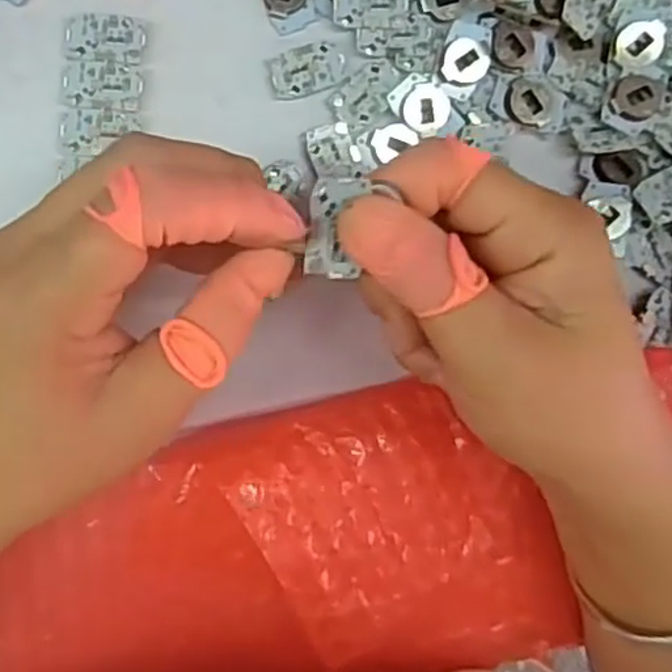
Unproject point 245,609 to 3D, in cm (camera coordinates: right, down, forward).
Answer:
(-3.4, 9.3, 28.0)

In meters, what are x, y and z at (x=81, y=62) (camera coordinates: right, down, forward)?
(-0.095, -0.103, 0.262)

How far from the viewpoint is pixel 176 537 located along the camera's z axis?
26.9 centimetres

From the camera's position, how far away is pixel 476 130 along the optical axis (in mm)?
307

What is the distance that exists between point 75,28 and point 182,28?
0.137 feet

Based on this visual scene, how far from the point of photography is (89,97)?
0.26 m

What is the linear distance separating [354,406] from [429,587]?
0.07 meters

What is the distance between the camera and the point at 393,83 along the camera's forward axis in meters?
0.30

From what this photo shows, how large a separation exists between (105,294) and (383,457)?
134mm

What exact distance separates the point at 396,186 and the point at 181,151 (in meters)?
0.06

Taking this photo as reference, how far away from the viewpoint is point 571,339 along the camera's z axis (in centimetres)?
22.1

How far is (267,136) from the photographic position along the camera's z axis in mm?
289

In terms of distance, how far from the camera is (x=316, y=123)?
293mm

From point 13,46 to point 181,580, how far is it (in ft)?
0.68

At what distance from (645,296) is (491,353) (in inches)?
5.67

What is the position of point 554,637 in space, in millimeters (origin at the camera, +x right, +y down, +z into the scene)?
(80, 114, 340)

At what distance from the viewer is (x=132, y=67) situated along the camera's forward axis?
268 millimetres

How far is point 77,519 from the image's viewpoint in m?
0.26
